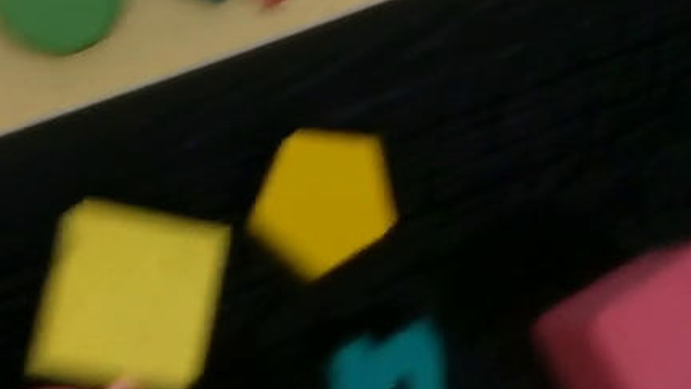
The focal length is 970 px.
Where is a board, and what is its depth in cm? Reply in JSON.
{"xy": [143, 39], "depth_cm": 25.5}
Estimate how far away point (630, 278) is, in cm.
25.4
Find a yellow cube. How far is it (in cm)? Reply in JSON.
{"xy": [127, 299], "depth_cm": 23.2}
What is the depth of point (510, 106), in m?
0.270
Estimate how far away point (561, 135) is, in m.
0.271
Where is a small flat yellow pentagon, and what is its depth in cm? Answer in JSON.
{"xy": [325, 198], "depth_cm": 25.0}
